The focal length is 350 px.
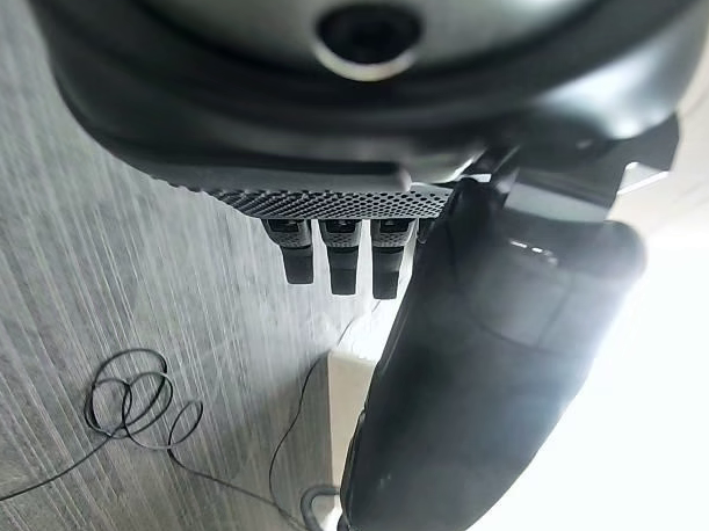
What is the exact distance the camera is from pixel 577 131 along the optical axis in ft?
0.153

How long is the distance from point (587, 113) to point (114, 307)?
921 millimetres

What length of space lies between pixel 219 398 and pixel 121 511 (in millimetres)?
349

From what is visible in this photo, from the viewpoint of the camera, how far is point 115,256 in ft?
2.515

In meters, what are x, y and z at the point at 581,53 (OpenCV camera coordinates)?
(0.028, -0.026, 0.043)

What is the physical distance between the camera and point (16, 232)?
614mm

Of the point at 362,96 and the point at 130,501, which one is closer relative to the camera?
the point at 362,96

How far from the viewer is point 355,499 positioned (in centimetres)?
7.3

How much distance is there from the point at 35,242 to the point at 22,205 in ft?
0.215

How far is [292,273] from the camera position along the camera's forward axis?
182mm

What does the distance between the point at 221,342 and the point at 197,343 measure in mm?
92

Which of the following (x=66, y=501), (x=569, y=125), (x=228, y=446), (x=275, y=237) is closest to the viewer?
(x=569, y=125)

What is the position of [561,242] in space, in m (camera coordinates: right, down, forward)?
(0.027, -0.003, 0.046)

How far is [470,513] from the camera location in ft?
0.211

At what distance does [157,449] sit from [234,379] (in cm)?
29.1

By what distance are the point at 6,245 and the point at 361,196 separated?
0.782 m

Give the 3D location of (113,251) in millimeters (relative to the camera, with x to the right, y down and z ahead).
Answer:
(-504, -29, 762)

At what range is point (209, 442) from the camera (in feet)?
3.615

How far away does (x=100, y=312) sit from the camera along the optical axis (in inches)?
29.68

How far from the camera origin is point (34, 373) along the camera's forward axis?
0.662 metres

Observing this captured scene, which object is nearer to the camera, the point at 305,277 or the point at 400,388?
the point at 400,388

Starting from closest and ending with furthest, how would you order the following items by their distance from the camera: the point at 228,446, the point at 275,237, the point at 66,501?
the point at 275,237, the point at 66,501, the point at 228,446

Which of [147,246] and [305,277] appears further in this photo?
[147,246]
